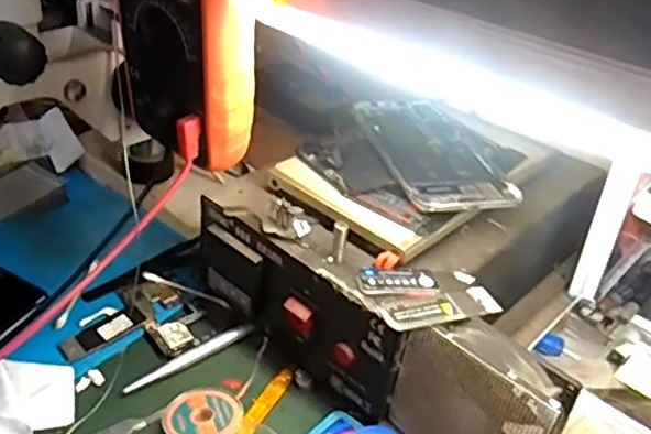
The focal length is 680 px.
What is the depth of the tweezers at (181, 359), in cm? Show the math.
Edges: (122, 393), (253, 325)
Actual span parallel to the image plane: about 9.5 cm
Span in the image = sqrt((253 - 122)^2 + (393 - 325)^2) = 148 px
Distance = focal length * actual span / span in the image = 680 * 9.5 / 148 = 43.6 cm
